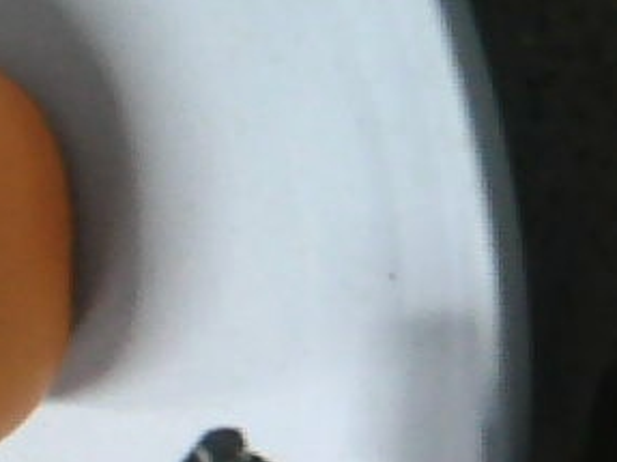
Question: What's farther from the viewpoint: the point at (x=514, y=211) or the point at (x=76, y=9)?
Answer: the point at (x=76, y=9)

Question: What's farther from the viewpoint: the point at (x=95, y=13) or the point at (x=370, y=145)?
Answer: the point at (x=95, y=13)

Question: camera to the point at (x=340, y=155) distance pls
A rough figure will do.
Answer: 0.14 meters

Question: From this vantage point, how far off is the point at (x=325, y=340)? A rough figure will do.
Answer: 0.15 meters

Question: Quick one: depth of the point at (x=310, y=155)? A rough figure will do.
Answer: 0.15 meters

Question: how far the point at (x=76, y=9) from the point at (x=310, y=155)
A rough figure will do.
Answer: 0.05 meters

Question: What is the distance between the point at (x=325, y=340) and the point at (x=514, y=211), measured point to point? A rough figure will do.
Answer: 0.04 meters

